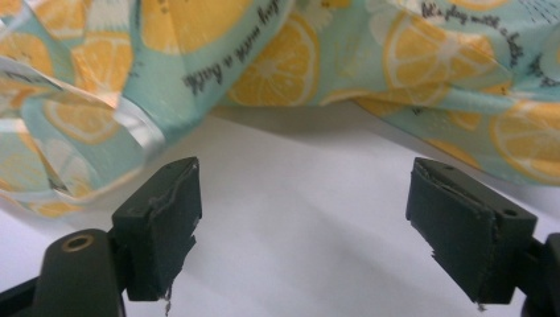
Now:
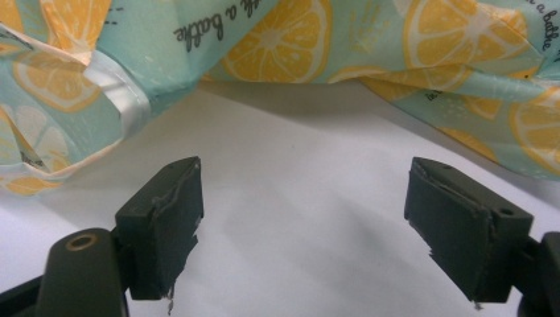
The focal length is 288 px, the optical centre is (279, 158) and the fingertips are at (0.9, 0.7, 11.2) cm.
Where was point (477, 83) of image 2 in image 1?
[455, 99]
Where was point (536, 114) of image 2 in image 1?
[513, 124]
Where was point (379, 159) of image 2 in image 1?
[372, 171]
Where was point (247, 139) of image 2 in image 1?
[250, 158]
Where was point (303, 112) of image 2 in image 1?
[300, 131]
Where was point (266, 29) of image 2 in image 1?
[262, 60]
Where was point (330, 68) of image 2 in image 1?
[321, 91]
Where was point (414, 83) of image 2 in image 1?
[399, 101]
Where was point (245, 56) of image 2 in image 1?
[245, 84]
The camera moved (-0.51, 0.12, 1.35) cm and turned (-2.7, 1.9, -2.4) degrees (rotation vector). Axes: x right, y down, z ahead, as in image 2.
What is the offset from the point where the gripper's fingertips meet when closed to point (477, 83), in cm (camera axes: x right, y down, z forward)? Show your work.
Same point in image 1: (455, 99)
Lens distortion: small
Without the rotation = (455, 99) rotated by (2.7, -1.9, 2.4) degrees = (446, 93)
Disparity in x = 446 - 477 = -31 px
Pixels from centre = 446 - 279 = 167 px
Depth = (focal length * move right - pixels from centre * move ahead) / disparity = (288 * (-0.51) - 167 * 1.35) / (-31) = (-146.88 - 225.45) / (-31) = -372.33 / (-31) = 12.0 cm
Right of the camera = (x - centre x) * depth / focal length = (477 - 279) * 12.0 / 288 = 8.2 cm
Down from the camera = (y - centre y) * depth / focal length = (83 - 158) * 12.0 / 288 = -3.1 cm
Offset = (right, down, depth) - fingertips = (8.2, -3.1, 12.0) - (0.9, 0.7, 11.2) = (7.3, -3.8, 0.8) cm
Between the fingers? no
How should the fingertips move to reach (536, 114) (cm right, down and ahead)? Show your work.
Same point in image 1: (513, 124)
Lens distortion: small
Without the rotation = (513, 124) rotated by (2.7, -1.9, 2.4) degrees = (500, 121)
Disparity in x = 500 - 536 = -36 px
Pixels from centre = 500 - 279 = 221 px
Depth = (focal length * move right - pixels from centre * move ahead) / disparity = (288 * (-0.51) - 221 * 1.35) / (-36) = (-146.88 - 298.35) / (-36) = -445.23 / (-36) = 12.4 cm
Right of the camera = (x - centre x) * depth / focal length = (536 - 279) * 12.4 / 288 = 11.1 cm
Down from the camera = (y - centre y) * depth / focal length = (114 - 158) * 12.4 / 288 = -1.9 cm
Offset = (right, down, depth) - fingertips = (11.1, -1.9, 12.4) - (0.9, 0.7, 11.2) = (10.2, -2.6, 1.2) cm
Between the fingers? no
